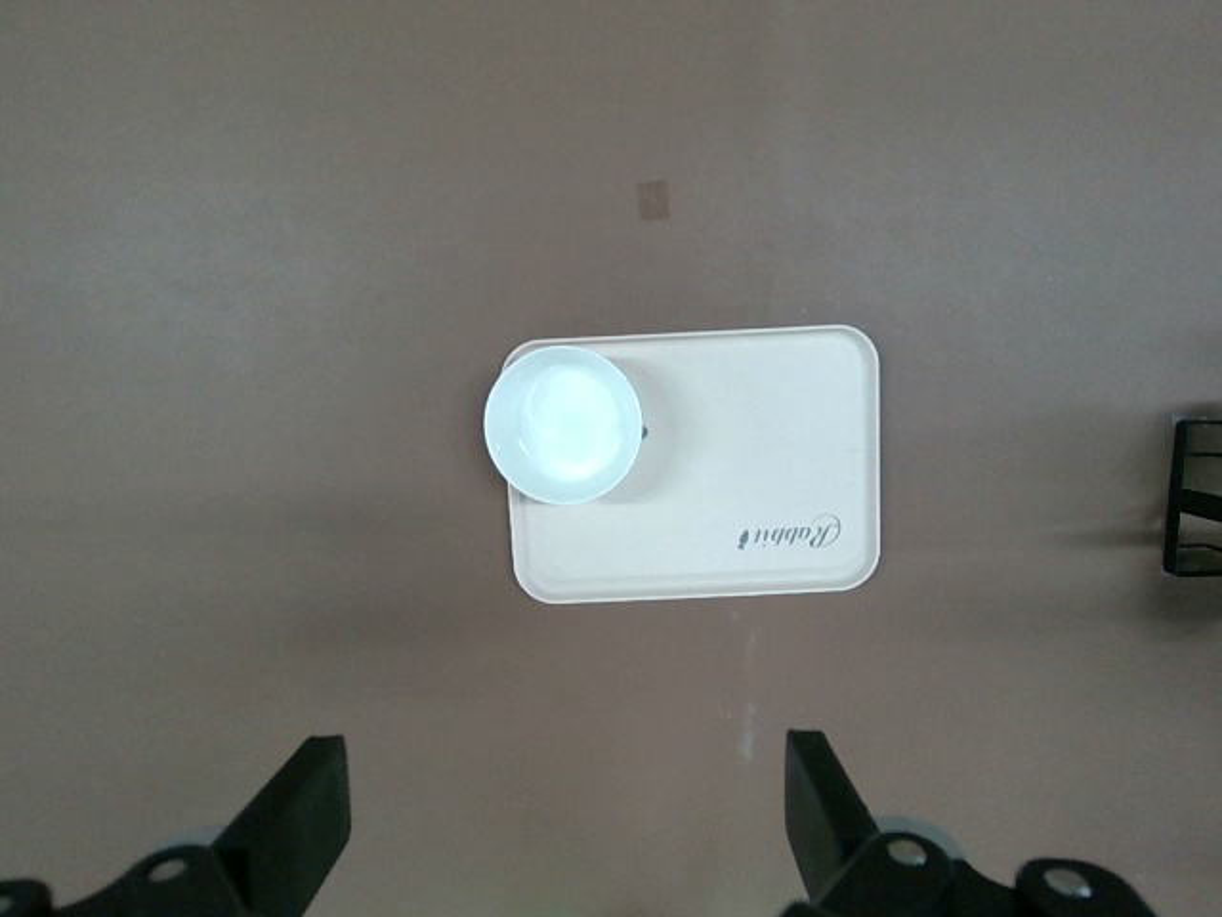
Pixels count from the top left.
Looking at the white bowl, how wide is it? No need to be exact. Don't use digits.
twelve centimetres
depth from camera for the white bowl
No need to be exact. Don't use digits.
fifty-nine centimetres
